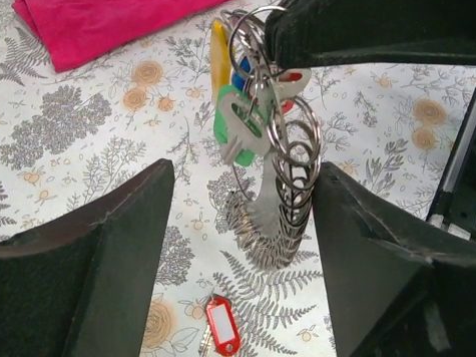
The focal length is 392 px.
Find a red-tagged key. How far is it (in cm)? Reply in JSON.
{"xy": [219, 323], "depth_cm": 34.6}
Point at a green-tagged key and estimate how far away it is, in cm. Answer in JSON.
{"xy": [229, 129], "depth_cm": 13.9}
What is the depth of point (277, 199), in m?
0.135
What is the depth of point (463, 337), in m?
0.052
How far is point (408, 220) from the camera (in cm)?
8.9
